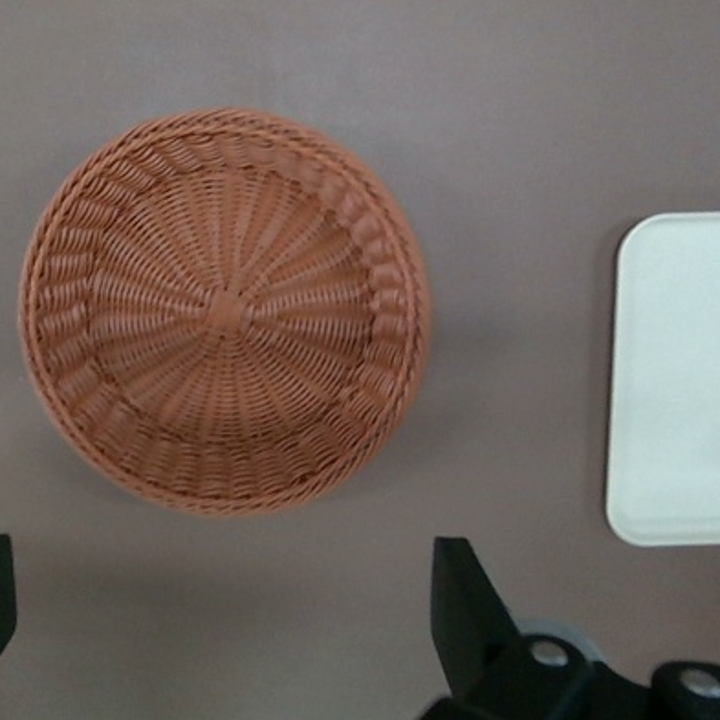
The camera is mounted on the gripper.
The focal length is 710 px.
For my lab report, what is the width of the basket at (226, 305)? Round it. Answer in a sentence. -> The true width of the basket at (226, 305) is 29 centimeters.
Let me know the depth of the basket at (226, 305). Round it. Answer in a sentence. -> The basket at (226, 305) is at a depth of 54 centimeters.
